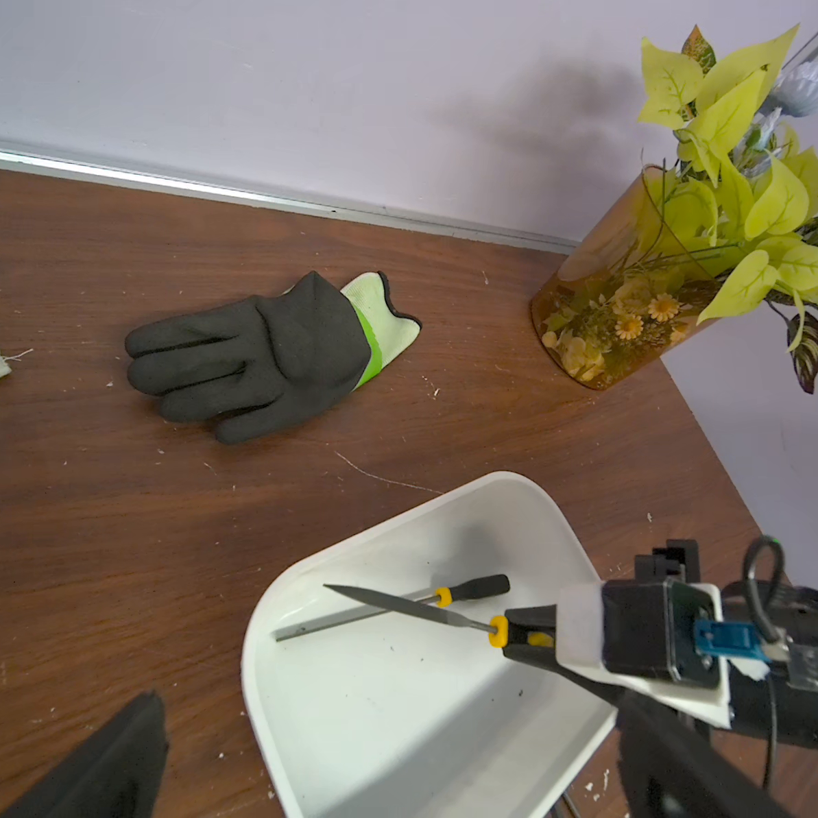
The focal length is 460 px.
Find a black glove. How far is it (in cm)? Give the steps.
Position in the image: (258, 359)
Endpoints: (156, 395), (363, 329)
Span in the image = √((363 - 156)² + (395 - 329)²) = 217 px
Physical span ≈ 16.7 cm
Depth = focal length × physical span / span in the image = 460 × 16.7 / 217 = 35.4 cm
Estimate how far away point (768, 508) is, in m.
0.619
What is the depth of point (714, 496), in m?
0.583
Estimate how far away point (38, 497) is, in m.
0.253
